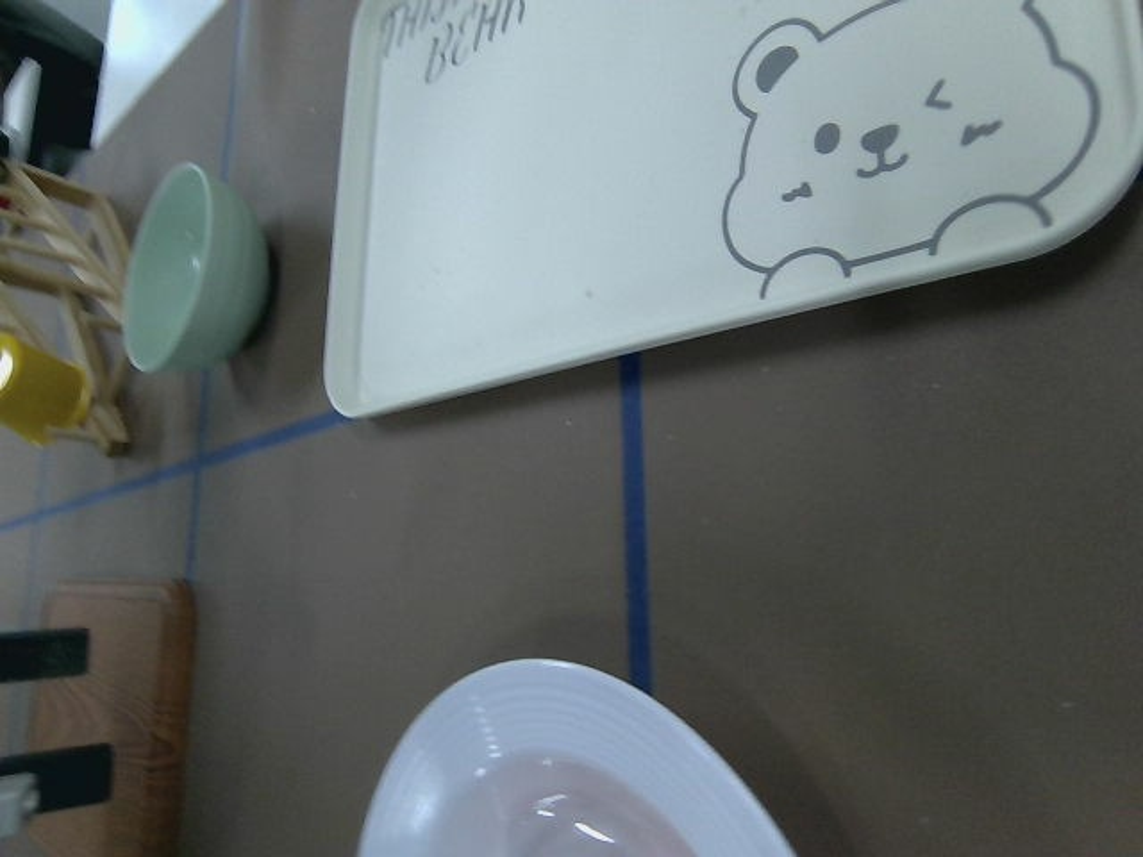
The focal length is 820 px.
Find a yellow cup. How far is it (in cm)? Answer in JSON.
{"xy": [45, 393], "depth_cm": 67.1}
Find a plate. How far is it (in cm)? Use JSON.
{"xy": [584, 179], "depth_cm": 35.0}
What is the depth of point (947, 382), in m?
0.23
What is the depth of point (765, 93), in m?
0.29
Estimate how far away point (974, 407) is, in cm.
22.7
